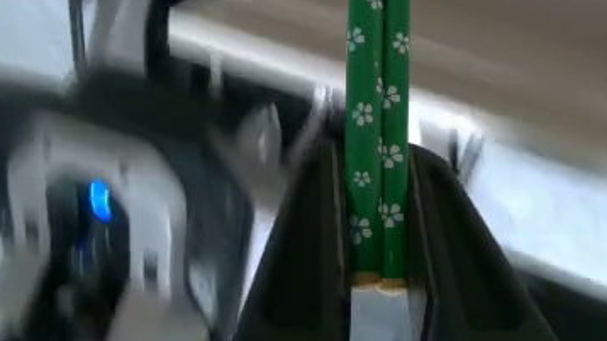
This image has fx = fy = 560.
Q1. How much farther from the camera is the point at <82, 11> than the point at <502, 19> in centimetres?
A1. 32.2 cm

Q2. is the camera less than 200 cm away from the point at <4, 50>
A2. yes

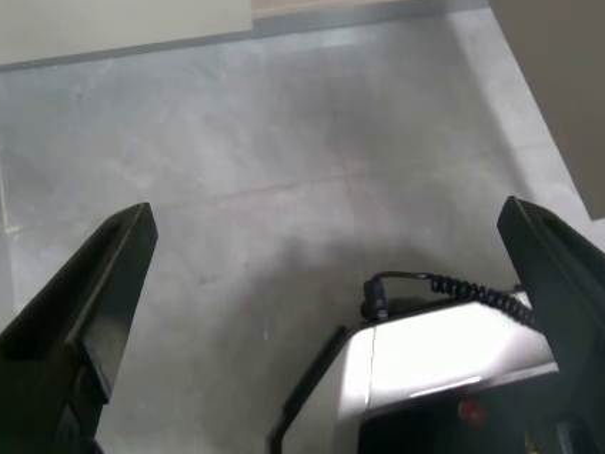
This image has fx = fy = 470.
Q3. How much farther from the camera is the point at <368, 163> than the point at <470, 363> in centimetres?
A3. 27.5 cm

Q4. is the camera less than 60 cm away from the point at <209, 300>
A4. no

